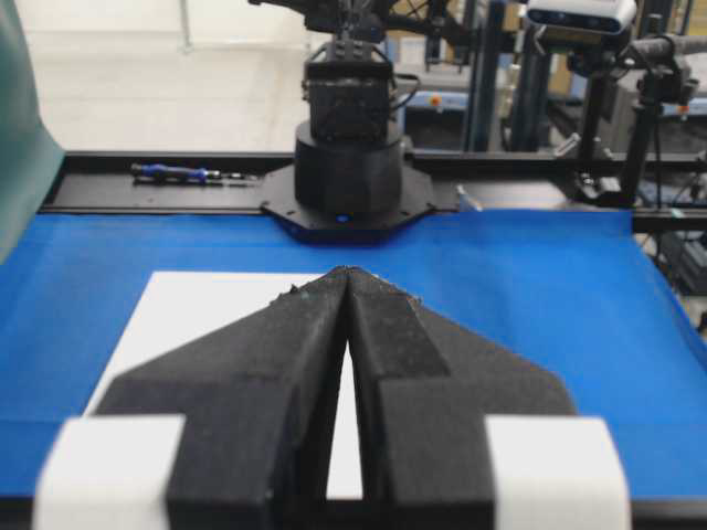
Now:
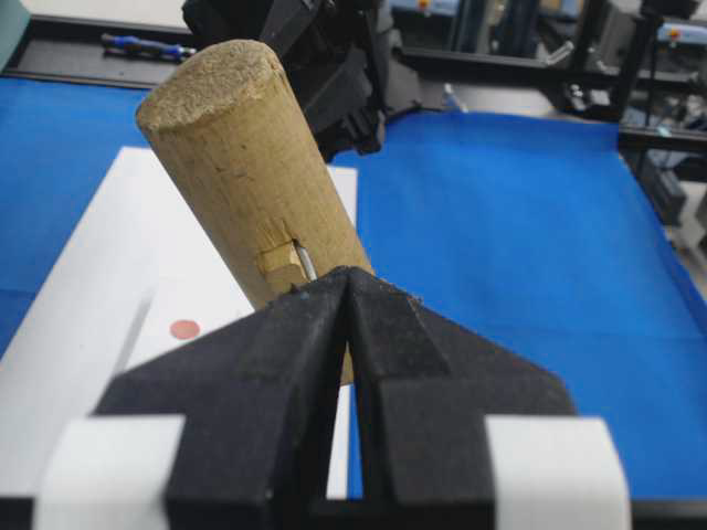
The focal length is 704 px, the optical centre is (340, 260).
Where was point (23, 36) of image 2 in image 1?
[58, 173]
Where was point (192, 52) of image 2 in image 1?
[216, 174]
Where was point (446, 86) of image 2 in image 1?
[459, 187]
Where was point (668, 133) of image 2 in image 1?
[682, 213]
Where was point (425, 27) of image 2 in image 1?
[439, 122]
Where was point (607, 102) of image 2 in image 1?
[617, 188]
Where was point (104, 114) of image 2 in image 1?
[136, 240]
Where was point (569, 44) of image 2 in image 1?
[575, 136]
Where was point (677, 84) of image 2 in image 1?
[686, 164]
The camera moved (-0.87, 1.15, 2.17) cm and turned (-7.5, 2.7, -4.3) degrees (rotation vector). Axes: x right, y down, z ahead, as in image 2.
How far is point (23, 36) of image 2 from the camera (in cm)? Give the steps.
Match in image 1: (58, 173)
Lens distortion: small
With the camera's turn undone = (58, 173) rotated by (7.5, -2.7, 4.3) degrees = (22, 51)
Shift in y = 51 - 36 = 15 px
Pixels from centre = 51 - 260 = -209 px
Depth = (focal length · move down - pixels from centre · move ahead) / shift = (704 · 1.15 - (-209) · 2.17) / 15 = (809.6 - (-453.53)) / 15 = 1263.13 / 15 = 84.2 cm
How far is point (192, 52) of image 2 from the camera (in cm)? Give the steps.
Match in image 1: (216, 174)
Lens distortion: small
With the camera's turn undone = (216, 174) rotated by (7.5, -2.7, 4.3) degrees = (188, 66)
Shift in y = 66 - 52 = 14 px
Pixels from centre = 66 - 260 = -194 px
Depth = (focal length · move down - pixels from centre · move ahead) / shift = (704 · 1.15 - (-194) · 2.17) / 14 = (809.6 - (-420.98)) / 14 = 1230.58 / 14 = 87.9 cm
